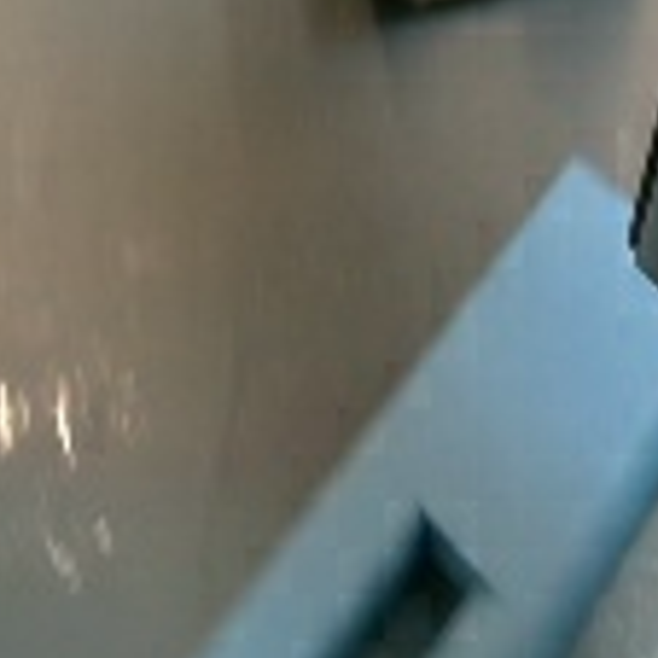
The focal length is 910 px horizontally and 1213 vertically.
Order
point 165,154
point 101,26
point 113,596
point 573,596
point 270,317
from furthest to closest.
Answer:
point 101,26, point 165,154, point 270,317, point 113,596, point 573,596

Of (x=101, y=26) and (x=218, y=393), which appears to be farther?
(x=101, y=26)

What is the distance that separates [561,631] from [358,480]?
0.153 ft

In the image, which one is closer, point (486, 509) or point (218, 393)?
point (486, 509)

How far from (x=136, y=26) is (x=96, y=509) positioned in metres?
0.113

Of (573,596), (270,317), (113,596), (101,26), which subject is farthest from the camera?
(101,26)

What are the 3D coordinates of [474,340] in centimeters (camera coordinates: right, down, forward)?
(3.3, 0.2, 20.3)

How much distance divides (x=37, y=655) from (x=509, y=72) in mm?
162

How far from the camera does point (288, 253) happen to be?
240 millimetres

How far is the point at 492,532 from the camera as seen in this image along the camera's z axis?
0.614 feet

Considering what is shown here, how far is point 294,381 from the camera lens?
8.92 inches

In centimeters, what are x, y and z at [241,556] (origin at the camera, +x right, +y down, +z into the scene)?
(-1.9, 3.8, 21.2)

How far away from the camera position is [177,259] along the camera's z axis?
0.243 meters

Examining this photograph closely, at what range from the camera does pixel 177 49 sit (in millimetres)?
270

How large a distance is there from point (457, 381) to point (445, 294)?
0.112ft

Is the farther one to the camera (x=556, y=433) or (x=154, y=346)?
(x=154, y=346)

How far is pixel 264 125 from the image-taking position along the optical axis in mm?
256

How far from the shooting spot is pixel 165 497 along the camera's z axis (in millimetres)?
219

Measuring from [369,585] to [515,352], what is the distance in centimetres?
4.9

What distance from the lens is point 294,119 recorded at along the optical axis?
256mm

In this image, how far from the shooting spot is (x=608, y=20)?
10.14 inches

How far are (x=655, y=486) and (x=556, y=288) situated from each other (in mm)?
39

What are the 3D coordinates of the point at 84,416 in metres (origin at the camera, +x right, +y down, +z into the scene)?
(-0.058, 0.015, 0.229)
